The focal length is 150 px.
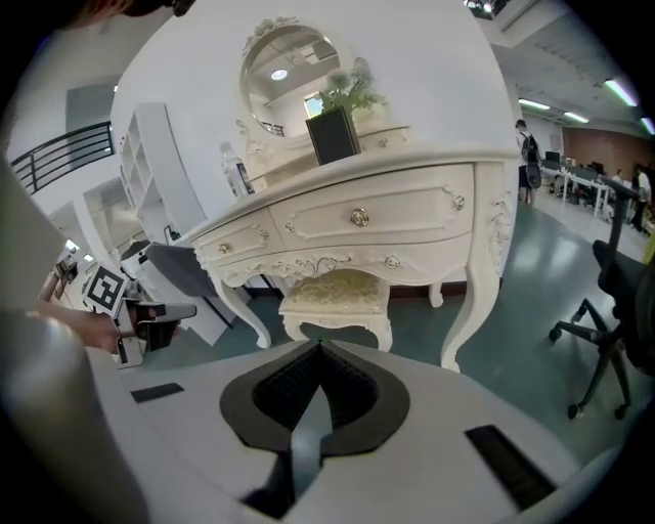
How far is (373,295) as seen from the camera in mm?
420

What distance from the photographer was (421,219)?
21.6cm

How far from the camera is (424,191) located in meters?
0.194

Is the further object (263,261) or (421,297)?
(421,297)

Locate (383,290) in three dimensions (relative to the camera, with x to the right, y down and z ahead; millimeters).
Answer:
(177, 89, 444)

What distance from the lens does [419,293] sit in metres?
0.802

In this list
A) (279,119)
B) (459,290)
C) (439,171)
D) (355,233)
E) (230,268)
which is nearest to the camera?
(439,171)

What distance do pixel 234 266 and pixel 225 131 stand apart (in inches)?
30.02

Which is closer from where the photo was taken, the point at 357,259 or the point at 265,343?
the point at 357,259

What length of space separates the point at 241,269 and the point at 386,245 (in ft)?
1.416

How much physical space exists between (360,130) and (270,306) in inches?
48.09

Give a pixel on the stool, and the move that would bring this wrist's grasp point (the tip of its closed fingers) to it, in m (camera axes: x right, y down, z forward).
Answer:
[337, 300], offset (0.044, 0.065, 0.340)

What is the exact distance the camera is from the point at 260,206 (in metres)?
0.319

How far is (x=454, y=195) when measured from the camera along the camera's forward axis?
7.19 inches

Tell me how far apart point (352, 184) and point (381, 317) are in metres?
0.340

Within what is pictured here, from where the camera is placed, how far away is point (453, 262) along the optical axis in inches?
9.51

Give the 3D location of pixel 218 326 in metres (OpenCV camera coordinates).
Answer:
(-0.823, 0.517, 1.011)

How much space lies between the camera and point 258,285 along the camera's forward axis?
1239 millimetres
